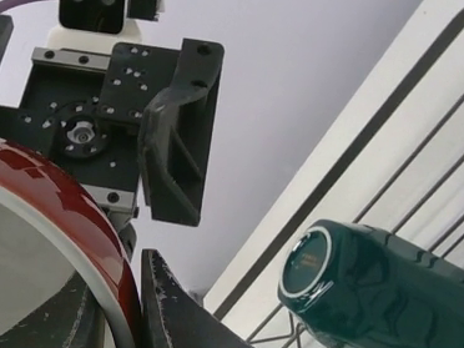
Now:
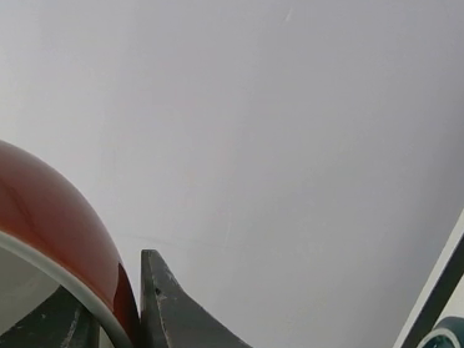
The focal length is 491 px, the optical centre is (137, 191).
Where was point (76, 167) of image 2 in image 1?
out of view
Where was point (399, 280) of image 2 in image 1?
[257, 196]
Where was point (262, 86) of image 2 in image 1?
[181, 6]
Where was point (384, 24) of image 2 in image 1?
out of view
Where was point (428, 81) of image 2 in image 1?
[317, 34]
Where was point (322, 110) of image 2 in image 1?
[228, 40]
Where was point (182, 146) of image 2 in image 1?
hidden
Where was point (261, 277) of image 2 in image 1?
hidden
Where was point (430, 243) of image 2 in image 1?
[287, 169]
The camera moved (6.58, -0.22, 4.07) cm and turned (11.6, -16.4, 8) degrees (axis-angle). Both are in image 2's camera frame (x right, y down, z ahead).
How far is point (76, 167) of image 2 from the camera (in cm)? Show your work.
Same point in image 1: out of view, so can't triangulate
Depth ~ 73.9 cm
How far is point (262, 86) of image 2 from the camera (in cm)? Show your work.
Same point in image 1: (181, 6)
Lens distortion: small
Without the rotation = (181, 6) rotated by (-11.6, 16.4, -8) degrees = (303, 91)
Parallax in x = 303 - 262 = 41 px
Pixels from centre = 303 - 137 = 166 px
Depth = (focal length * move right - pixels from centre * move ahead) / parallax = (491 * 6.58 - 166 * 4.07) / 41 = (3230.78 - 675.62) / 41 = 2555.16 / 41 = 62.3 cm
